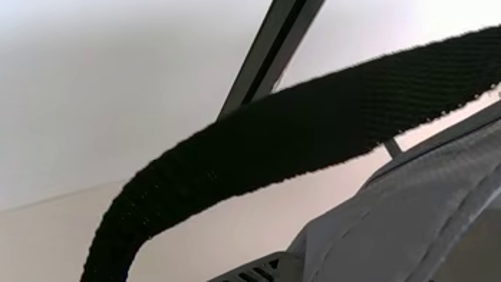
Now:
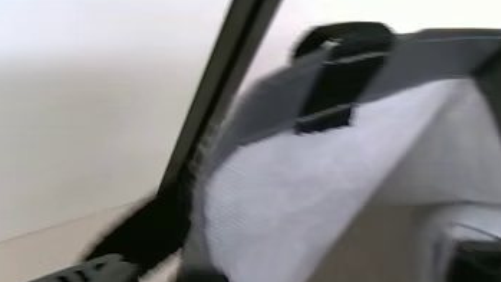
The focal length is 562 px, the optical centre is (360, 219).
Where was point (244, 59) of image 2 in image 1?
[302, 17]
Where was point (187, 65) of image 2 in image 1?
[239, 21]
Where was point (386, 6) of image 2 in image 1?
out of view
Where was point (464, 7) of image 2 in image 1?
out of view
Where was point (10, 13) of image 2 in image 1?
out of view
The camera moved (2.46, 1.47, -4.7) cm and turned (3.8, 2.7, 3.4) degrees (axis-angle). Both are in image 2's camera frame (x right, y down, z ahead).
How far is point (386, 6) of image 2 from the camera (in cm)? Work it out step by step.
Same point in image 1: out of view, so can't triangulate
Estimated depth ≈ 47.0 cm
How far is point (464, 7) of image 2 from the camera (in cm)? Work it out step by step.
Same point in image 1: out of view, so can't triangulate
Estimated depth ≈ 55.9 cm
